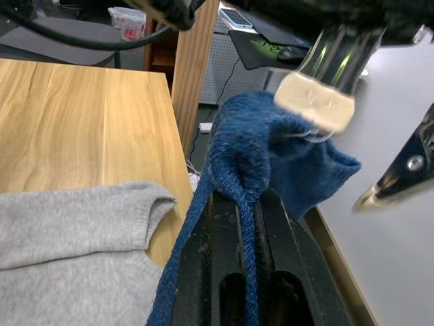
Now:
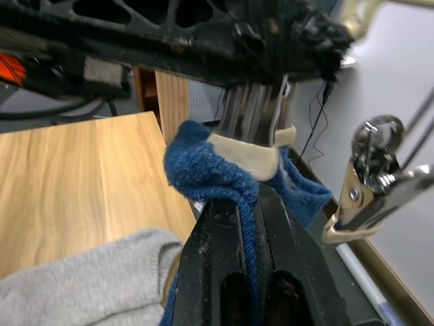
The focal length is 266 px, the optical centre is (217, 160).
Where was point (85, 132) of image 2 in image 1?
[92, 76]
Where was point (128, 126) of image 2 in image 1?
[137, 82]
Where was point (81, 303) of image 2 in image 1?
[66, 236]
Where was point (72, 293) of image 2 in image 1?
[58, 225]
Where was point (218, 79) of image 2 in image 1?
moved
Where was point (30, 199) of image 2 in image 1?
[26, 128]
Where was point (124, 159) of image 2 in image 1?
[129, 112]
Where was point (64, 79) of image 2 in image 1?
moved
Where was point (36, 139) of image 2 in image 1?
[40, 72]
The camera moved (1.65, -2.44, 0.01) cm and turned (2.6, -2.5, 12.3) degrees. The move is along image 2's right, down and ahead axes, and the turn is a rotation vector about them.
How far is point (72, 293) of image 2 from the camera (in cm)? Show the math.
In image 1: (58, 225)
Lens distortion: small
Without the rotation = (58, 225) rotated by (-2.6, 2.5, -12.3) degrees = (90, 267)
Shift in y = 267 - 293 = -26 px
Pixels from centre = 267 - 160 = 107 px
Depth = (focal length · move down - pixels from centre · move ahead) / shift = (266 · (-2.44) - 107 · 0.01) / (-26) = (-649.04 - 1.07) / (-26) = -650.11 / (-26) = 25.0 cm
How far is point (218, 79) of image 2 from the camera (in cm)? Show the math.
In image 1: it moved, so can't triangulate
Estimated depth ≈ 6.5 cm
